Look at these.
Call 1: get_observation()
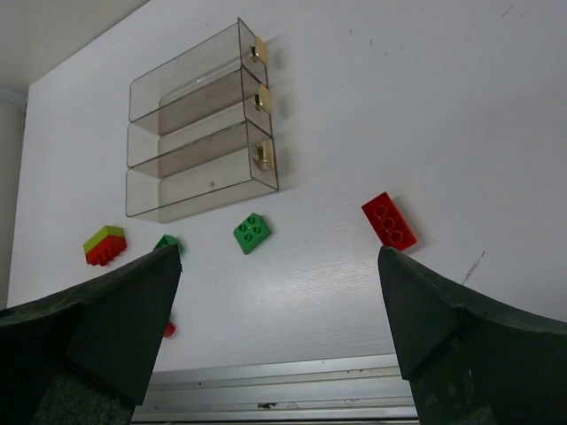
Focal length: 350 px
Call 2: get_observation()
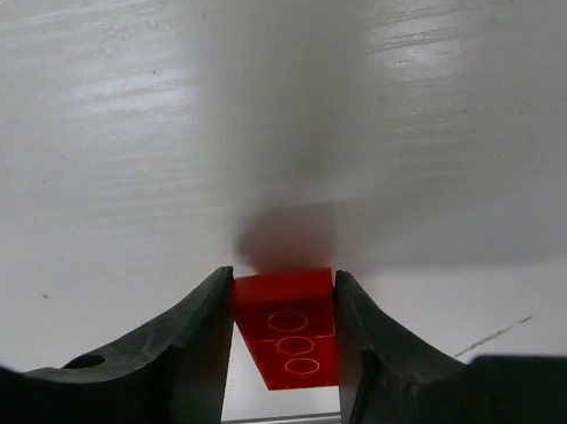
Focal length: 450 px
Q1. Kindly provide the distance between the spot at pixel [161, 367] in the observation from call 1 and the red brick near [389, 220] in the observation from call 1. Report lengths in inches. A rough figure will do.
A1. 15 in.

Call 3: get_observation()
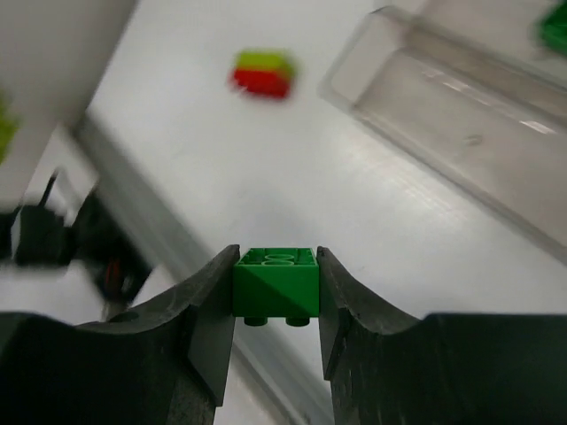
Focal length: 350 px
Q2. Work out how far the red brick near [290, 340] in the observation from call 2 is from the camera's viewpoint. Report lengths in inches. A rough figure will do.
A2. 6 in.

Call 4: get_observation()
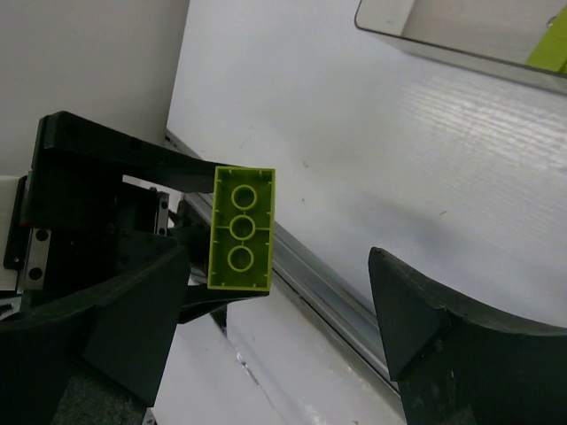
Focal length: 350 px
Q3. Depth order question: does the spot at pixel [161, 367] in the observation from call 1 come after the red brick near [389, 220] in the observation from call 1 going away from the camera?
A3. Yes.

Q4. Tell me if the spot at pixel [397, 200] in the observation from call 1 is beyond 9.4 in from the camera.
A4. Yes.

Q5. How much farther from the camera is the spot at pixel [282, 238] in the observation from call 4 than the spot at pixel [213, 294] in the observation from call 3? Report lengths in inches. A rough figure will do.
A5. 13 in.

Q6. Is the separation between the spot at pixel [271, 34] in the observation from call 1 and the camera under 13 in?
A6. No.

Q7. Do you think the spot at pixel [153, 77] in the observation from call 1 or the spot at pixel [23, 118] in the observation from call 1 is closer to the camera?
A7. The spot at pixel [153, 77] in the observation from call 1.

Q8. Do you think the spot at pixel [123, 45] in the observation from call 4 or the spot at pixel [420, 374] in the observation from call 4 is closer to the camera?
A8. The spot at pixel [420, 374] in the observation from call 4.

